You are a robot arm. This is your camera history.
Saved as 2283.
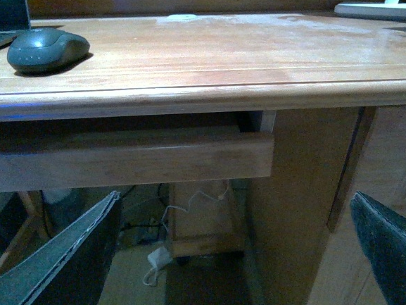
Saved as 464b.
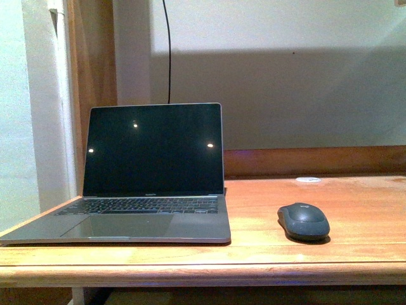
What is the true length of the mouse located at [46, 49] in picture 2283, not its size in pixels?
8.5 cm.

